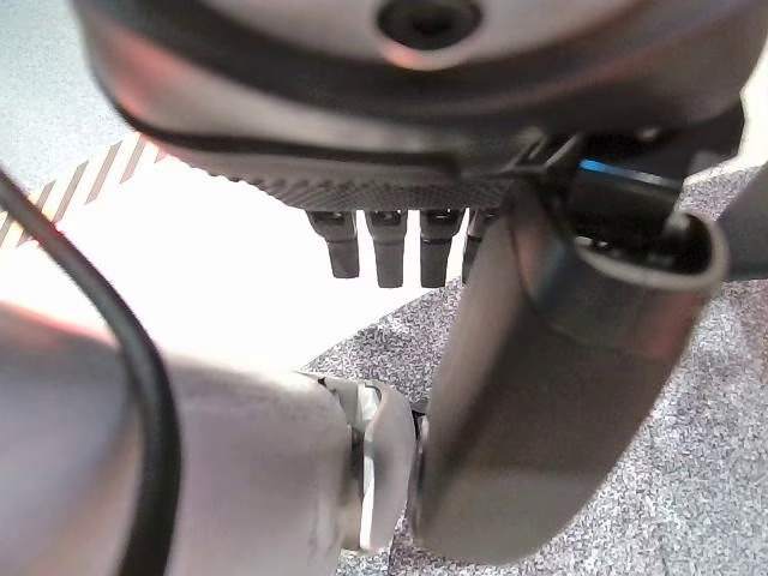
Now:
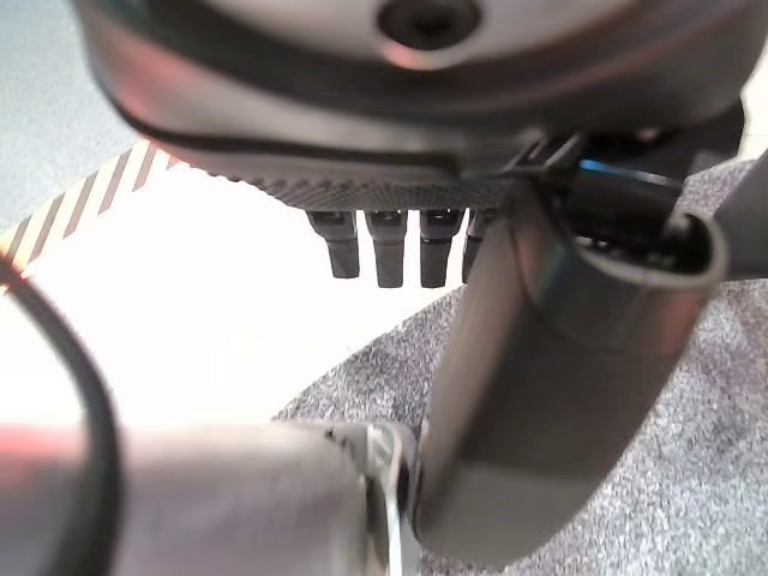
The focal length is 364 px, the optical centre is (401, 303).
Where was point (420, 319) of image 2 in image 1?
[426, 301]
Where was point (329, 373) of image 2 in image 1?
[334, 348]
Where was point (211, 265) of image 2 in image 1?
[227, 238]
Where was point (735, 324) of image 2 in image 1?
[735, 324]
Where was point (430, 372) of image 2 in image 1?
[432, 352]
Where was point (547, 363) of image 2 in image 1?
on the gripper
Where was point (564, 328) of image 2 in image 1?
on the gripper
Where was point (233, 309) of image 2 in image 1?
[246, 280]
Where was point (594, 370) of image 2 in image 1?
on the gripper
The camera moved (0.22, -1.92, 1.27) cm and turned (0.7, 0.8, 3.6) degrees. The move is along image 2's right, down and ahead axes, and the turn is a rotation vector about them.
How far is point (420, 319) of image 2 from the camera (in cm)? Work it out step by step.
Same point in image 1: (426, 301)
Lens distortion: small
Without the rotation = (426, 301) rotated by (-0.7, -0.8, -3.6) degrees = (421, 304)
Shift in y = 304 - 319 = -15 px
Pixels from centre = 304 - 303 = 1 px
Depth = (focal length * move down - pixels from centre * move ahead) / shift = (364 * (-1.92) - 1 * 1.27) / (-15) = (-698.88 - 1.27) / (-15) = -700.15 / (-15) = 46.7 cm
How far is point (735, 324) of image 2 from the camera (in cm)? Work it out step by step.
Same point in image 1: (735, 324)
Lens distortion: small
Without the rotation = (735, 324) rotated by (-0.7, -0.8, -3.6) degrees = (727, 308)
Shift in y = 308 - 324 = -16 px
Pixels from centre = 308 - 303 = 5 px
Depth = (focal length * move down - pixels from centre * move ahead) / shift = (364 * (-1.92) - 5 * 1.27) / (-16) = (-698.88 - 6.35) / (-16) = -705.23 / (-16) = 44.1 cm
